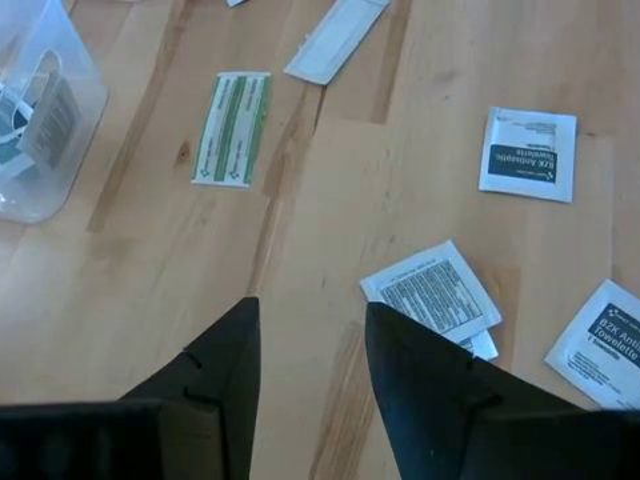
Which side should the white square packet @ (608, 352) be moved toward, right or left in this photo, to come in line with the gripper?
Left
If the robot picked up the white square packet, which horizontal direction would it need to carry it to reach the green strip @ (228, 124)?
Left
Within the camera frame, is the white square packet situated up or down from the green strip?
Down
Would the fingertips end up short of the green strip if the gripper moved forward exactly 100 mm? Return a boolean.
True
